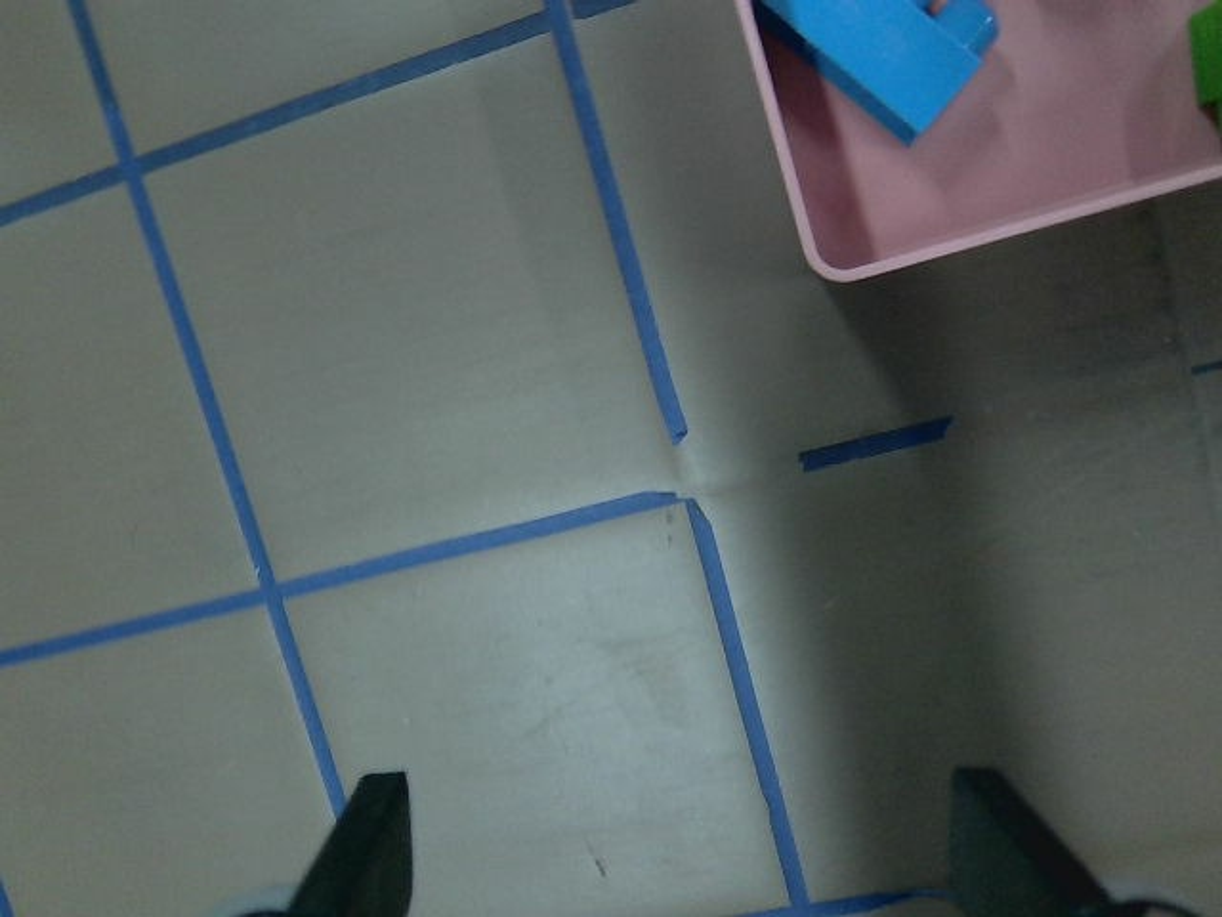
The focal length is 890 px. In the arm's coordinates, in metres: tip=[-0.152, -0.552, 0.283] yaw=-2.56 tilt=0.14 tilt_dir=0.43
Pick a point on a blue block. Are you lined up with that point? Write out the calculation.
Blue block: at (898, 56)
Spot straight below the gripper: (722, 520)
Error right in the picture ≈ 0.077 m
Error up in the picture ≈ 0.205 m
Picture right, in the arm's axes = (cos(yaw), sin(yaw)) = (cos(-2.56), sin(-2.56)) = (-0.836, -0.549)
Picture up, in the arm's axes = (-sin(yaw), cos(yaw)) = (0.549, -0.836)
Move = error right × picture right + error up × picture up = 0.077 × (-0.836, -0.549) + 0.205 × (0.549, -0.836) = (0.048, -0.214) m
New position = tip + move = (-0.152, -0.552) + (0.048, -0.214) = (-0.104, -0.766) m
Length of the move = √(0.048² + (-0.214)²) = 0.219 m
Lined up (within 0.02 m)? 0.219 ≥ 0.02, so no
